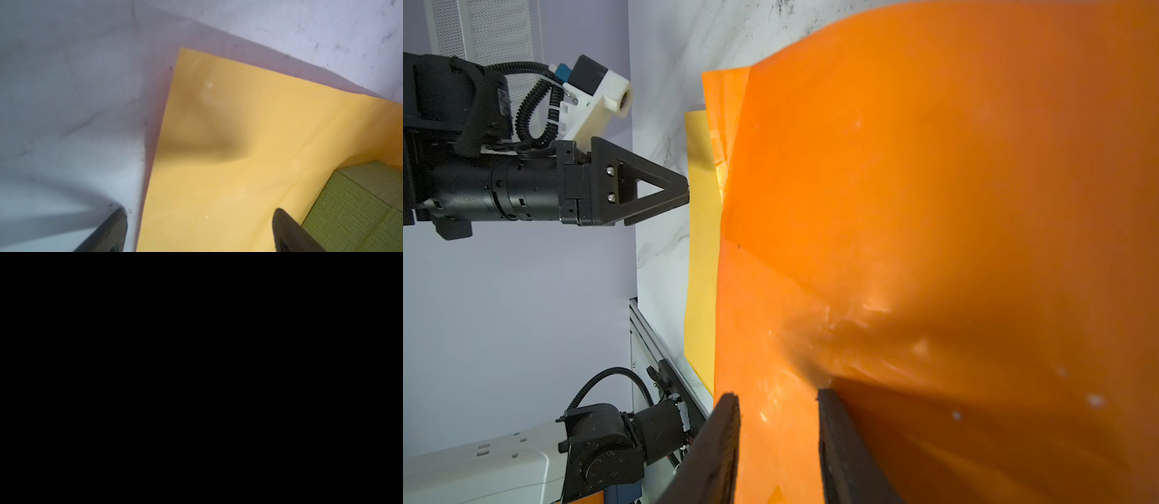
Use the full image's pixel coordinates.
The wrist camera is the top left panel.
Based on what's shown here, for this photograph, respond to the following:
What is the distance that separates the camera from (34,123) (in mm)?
61

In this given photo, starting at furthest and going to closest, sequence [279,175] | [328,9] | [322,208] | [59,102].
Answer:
[322,208]
[279,175]
[328,9]
[59,102]

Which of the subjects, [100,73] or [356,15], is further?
[356,15]

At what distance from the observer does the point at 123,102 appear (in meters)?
0.07

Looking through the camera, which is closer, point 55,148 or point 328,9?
point 55,148

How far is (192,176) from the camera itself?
0.10 meters

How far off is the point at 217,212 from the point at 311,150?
0.307 ft

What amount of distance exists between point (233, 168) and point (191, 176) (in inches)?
1.21

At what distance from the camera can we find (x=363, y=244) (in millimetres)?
176

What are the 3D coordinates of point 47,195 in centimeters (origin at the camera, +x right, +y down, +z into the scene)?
(-6.5, 2.7, 7.4)

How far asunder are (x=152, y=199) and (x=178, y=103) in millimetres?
54

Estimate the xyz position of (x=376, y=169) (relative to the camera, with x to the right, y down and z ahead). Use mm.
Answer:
(219, 51, 218)

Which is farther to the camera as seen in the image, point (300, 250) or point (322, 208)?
point (322, 208)

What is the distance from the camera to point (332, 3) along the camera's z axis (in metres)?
0.09

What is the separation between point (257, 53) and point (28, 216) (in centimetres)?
12.4

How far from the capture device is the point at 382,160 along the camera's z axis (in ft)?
0.86

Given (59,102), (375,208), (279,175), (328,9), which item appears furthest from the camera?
(375,208)

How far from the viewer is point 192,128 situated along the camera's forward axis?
8.7cm

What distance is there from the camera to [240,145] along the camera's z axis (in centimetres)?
10.8

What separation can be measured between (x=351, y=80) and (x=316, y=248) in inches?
4.80

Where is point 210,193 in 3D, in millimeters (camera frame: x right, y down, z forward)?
(6, 43, 119)

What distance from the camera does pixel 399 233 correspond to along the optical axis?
0.15m

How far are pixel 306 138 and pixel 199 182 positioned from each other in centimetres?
9.1
